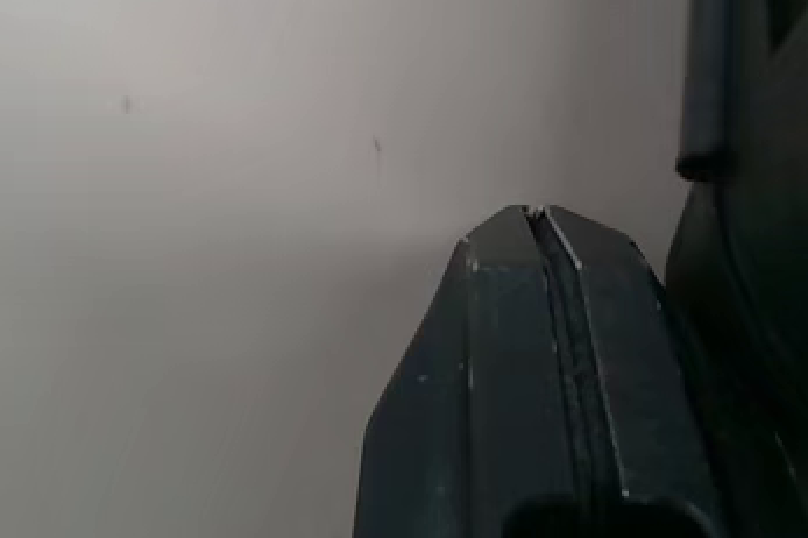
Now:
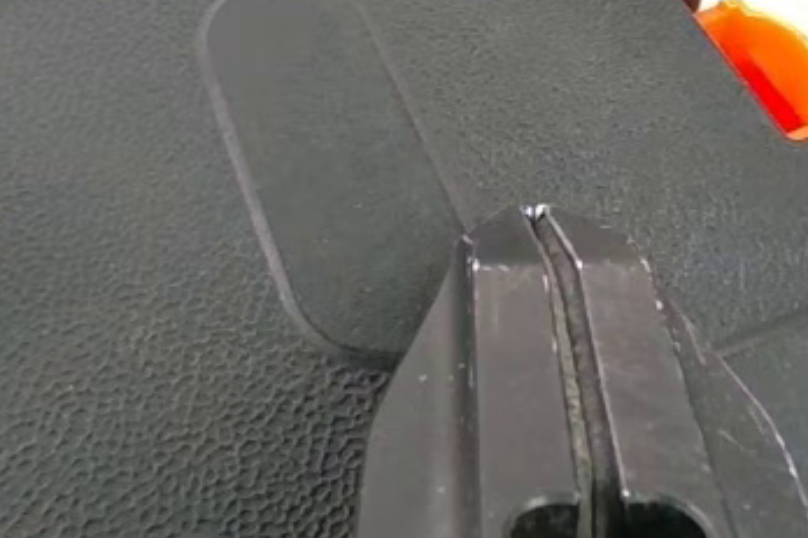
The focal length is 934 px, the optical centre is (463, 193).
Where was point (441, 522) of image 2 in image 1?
on the gripper
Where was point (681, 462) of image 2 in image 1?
on the gripper
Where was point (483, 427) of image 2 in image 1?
on the gripper
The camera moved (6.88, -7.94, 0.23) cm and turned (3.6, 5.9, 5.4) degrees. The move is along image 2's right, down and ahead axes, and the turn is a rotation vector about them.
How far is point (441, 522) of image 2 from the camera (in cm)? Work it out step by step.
In image 1: it moves with the camera, so can't triangulate
Estimated depth ≈ 5.7 cm
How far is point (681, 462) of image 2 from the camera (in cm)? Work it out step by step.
In image 1: it moves with the camera, so can't triangulate
Estimated depth ≈ 6.1 cm
